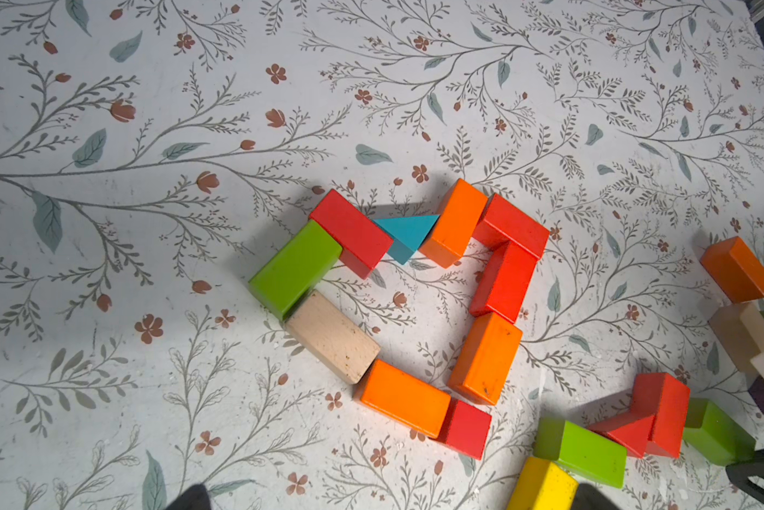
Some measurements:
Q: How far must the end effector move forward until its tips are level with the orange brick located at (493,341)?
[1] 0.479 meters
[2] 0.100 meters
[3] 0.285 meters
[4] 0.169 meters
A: 4
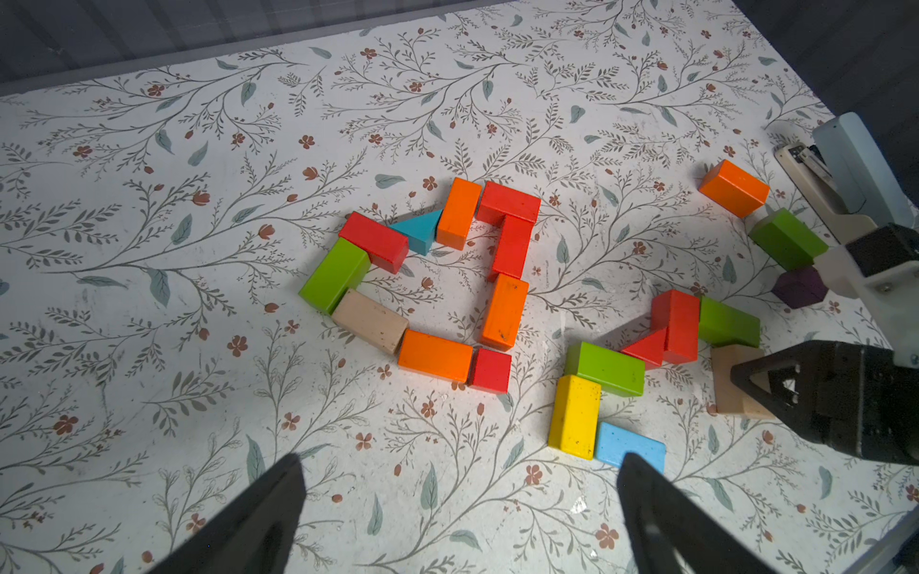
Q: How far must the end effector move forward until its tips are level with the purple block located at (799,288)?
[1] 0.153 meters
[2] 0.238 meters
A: 2
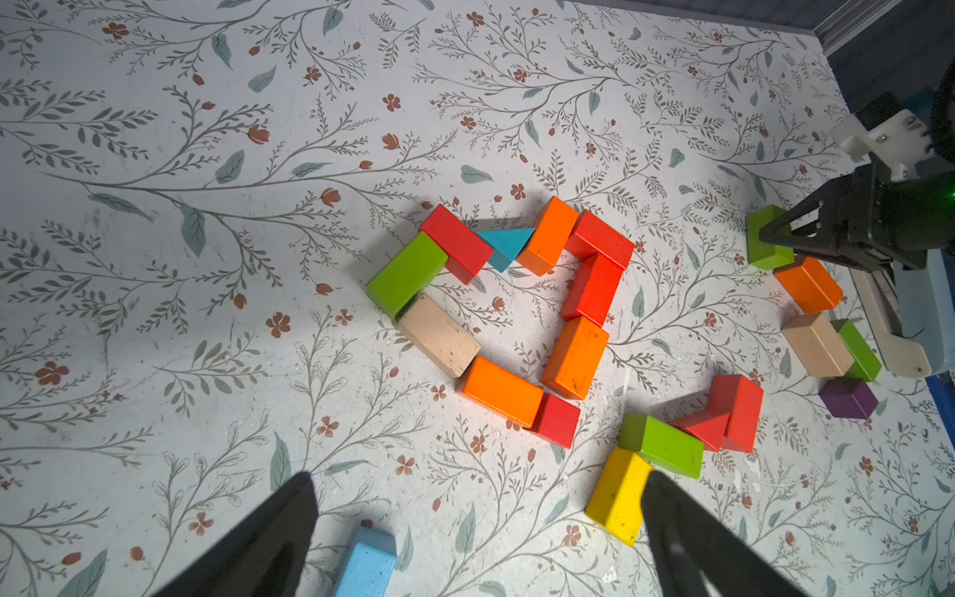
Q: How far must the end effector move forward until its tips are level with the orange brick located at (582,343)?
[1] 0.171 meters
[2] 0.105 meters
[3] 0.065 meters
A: 1
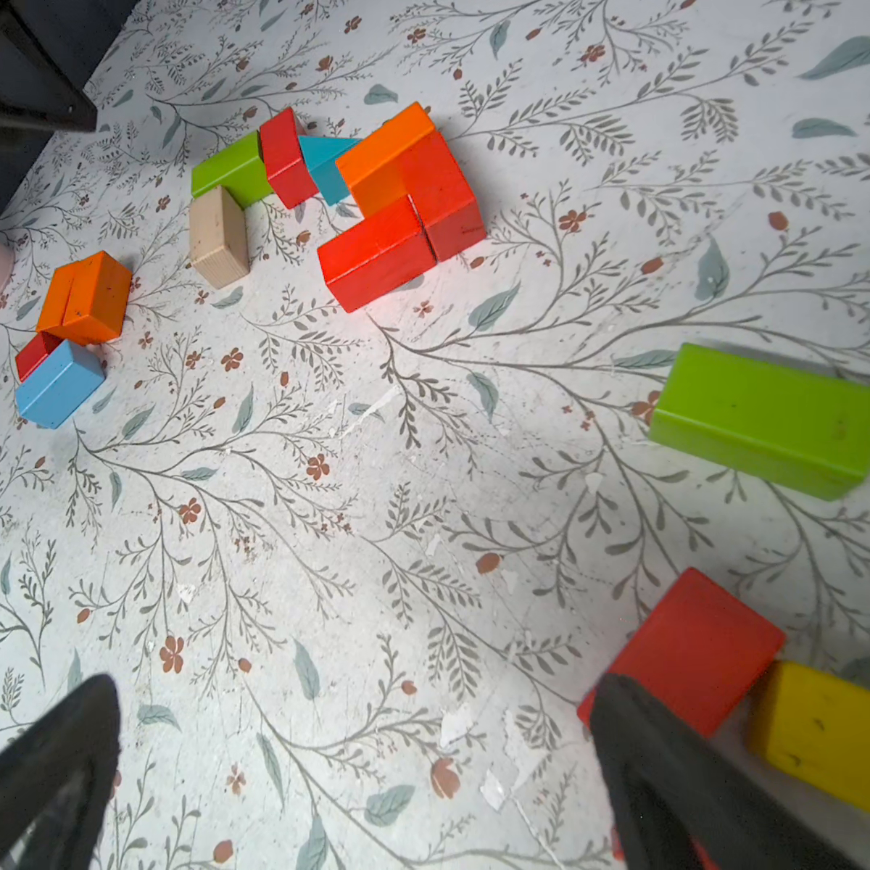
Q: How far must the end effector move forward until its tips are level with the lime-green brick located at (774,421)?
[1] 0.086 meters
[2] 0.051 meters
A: 1
